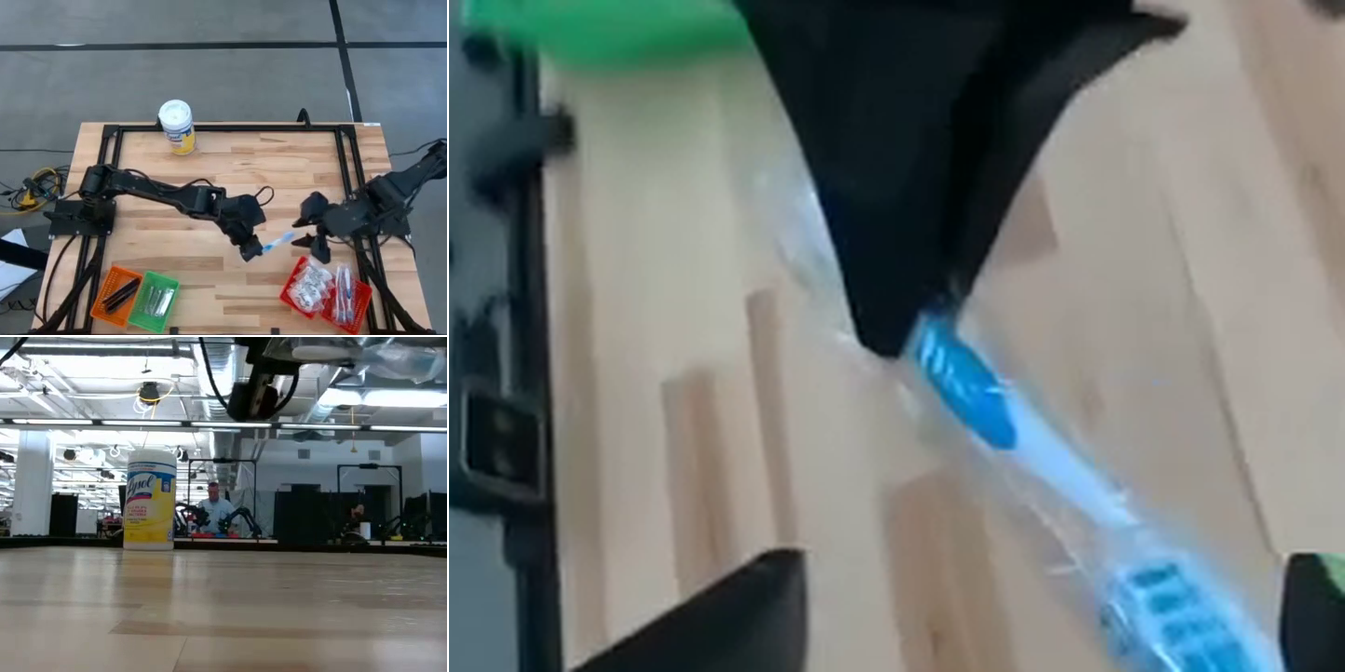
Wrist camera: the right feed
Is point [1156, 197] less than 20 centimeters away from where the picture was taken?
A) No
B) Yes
A)

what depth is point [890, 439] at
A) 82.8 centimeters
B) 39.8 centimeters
B)

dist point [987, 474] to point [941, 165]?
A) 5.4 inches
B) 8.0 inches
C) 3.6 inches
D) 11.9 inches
B)

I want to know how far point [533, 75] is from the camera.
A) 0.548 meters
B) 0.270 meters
A)

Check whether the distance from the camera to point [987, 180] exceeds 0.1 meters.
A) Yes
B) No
A)

